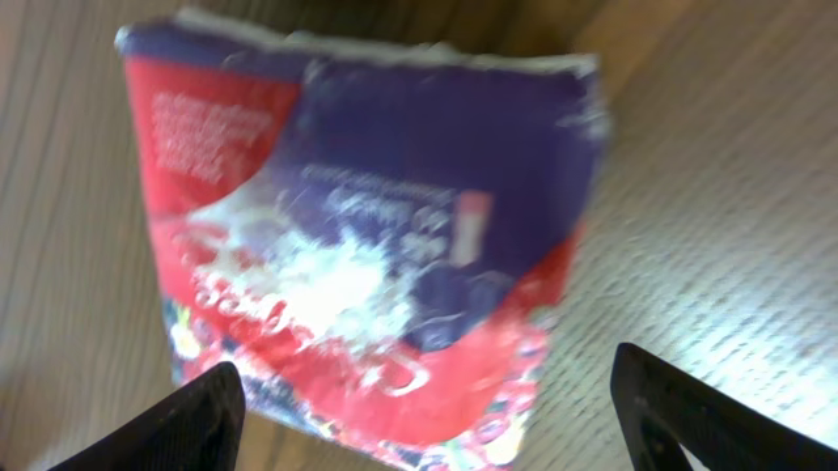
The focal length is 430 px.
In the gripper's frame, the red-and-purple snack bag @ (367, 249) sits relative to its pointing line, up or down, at 2.3 centimeters up.
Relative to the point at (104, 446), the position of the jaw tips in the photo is higher.
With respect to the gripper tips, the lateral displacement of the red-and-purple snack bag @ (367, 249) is 1.2 centimeters left.
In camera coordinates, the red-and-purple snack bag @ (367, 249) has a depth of 10.7 centimeters.
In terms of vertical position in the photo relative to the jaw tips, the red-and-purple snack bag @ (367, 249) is further up.
